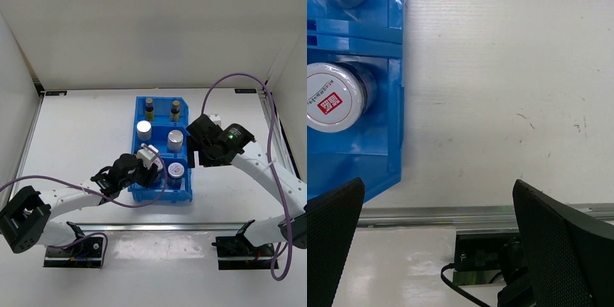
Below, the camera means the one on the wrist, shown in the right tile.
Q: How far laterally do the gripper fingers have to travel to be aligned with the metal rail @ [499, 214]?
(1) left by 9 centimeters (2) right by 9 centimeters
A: (2)
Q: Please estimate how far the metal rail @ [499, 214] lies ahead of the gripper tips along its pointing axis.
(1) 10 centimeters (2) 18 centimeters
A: (1)
